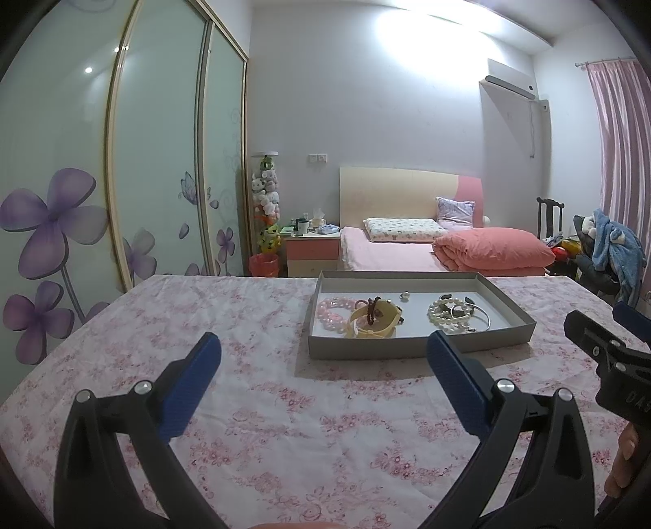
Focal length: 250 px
1. Estimate the real-world distance between the shallow grey tray at [407, 349] and the floral cloth at [285, 407]. Report lengths in cm. Write numbers in words.
Fifteen centimetres.
2. Estimate the real-world distance between the small pearl earring at [405, 296] and the bed at [448, 248]. Report lengths in cm. Write numbers in words.
One hundred seventeen centimetres.
3. Estimate the real-world distance between the nightstand at [313, 252] and the wardrobe at [122, 163]. Report lengths in cm. Write numbers in words.
One hundred fifty-seven centimetres.
4. Estimate the real-world distance between point [451, 425] and point [121, 279]. Report lengths in cm. Write numbers in words.
One hundred four centimetres.
5. Estimate the real-world distance between point [175, 114] and point [540, 272]. Report lengths in cm. Write numbers in words.
Two hundred twenty-seven centimetres.
6. Estimate the real-world distance between point [411, 447] and point [164, 230]. Report lengths in cm. Write numbers in words.
One hundred thirty centimetres.
7. Range to the shallow grey tray at [407, 349]? Report lengths in cm. Write numbers in words.
Twenty-seven centimetres.
8. From the camera, how far is the nightstand at [313, 252]? Report lengths in cm. Write numbers in words.
Two hundred five centimetres.
